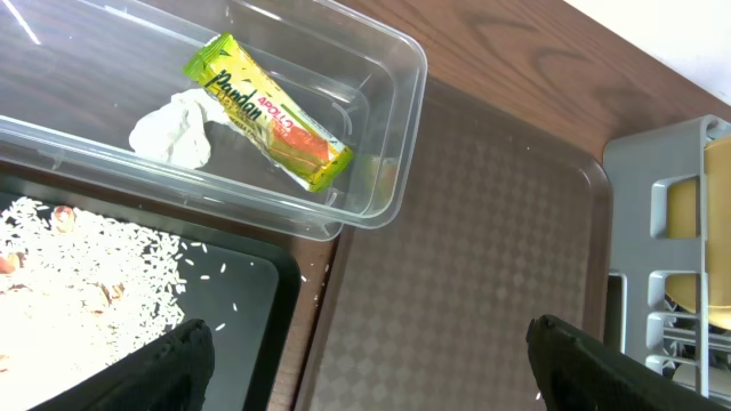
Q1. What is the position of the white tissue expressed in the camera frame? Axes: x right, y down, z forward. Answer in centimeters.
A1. (-13.4, -4.4, 24.6)

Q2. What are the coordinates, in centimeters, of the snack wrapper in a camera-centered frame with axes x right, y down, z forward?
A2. (-6.4, -5.6, 29.5)

